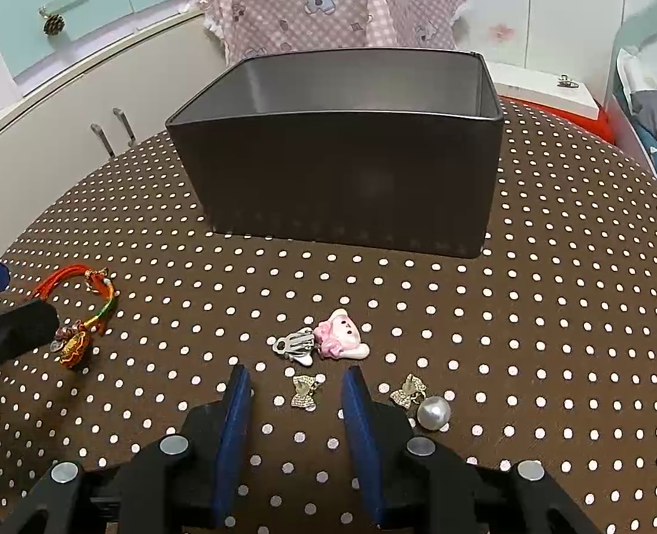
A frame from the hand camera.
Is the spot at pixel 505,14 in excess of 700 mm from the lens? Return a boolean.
True
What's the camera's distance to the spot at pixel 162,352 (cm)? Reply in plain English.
The spot at pixel 162,352 sits 14.3 cm from the camera.
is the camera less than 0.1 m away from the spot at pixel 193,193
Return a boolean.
False
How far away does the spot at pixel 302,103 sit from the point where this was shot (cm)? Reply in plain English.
The depth of the spot at pixel 302,103 is 21.6 cm.
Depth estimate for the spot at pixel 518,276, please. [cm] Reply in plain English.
From the viewpoint of this photo, the spot at pixel 518,276 is 14.8 cm away.
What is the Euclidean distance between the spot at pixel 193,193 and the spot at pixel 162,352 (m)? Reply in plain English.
The straight-line distance between the spot at pixel 193,193 and the spot at pixel 162,352 is 0.116 m.
